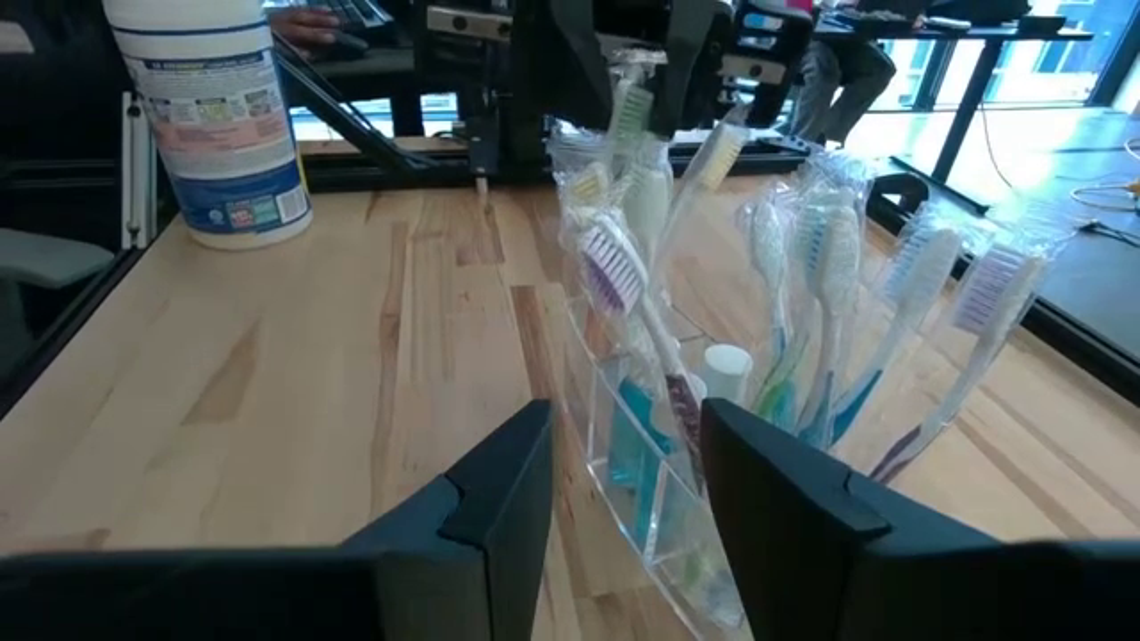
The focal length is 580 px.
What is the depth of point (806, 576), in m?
0.067
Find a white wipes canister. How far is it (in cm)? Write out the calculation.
Pixel: (211, 114)
Opposite edges: (152, 132), (282, 95)
Span in the image = √((282 - 152)² + (132 - 95)²) = 135 px
Real span ≈ 10.3 cm
Distance from the camera = focal length × real span / span in the image = 580 × 10.3 / 135 = 44.3 cm
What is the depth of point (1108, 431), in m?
0.370
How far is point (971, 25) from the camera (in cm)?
234.7
